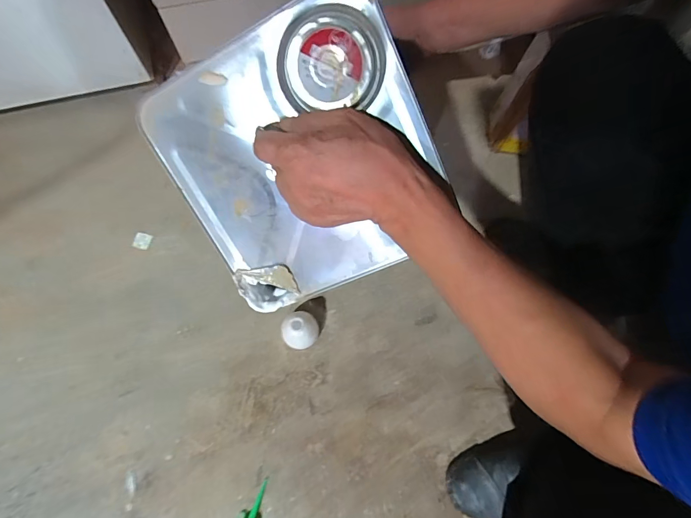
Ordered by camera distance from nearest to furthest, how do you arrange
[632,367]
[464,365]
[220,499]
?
[632,367], [220,499], [464,365]

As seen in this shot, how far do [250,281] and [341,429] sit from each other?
0.359m

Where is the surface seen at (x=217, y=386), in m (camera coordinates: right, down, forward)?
(-0.220, 0.221, 0.649)

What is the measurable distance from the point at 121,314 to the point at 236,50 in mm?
559

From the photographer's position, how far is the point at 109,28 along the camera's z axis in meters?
0.702

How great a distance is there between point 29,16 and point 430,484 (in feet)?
3.409

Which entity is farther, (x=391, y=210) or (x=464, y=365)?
(x=464, y=365)

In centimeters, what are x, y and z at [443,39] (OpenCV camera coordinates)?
(13.4, -30.0, 51.5)

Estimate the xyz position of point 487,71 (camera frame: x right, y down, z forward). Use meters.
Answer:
(0.339, -0.447, 0.898)

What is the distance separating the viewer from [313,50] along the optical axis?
308 millimetres

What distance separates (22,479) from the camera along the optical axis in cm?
59.9

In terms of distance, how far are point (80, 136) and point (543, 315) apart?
932 millimetres

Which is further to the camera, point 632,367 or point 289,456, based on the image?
point 289,456

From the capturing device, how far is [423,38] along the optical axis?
52.0 centimetres

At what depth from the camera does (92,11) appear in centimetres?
66.8

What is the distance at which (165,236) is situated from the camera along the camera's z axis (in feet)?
2.382

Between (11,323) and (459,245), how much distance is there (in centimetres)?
79.1

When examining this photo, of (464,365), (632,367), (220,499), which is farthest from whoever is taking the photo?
(464,365)

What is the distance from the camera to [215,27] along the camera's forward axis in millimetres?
740

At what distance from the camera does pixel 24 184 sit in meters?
0.769

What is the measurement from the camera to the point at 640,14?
1.251 ft

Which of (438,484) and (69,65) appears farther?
(69,65)

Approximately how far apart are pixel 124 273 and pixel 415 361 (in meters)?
0.566
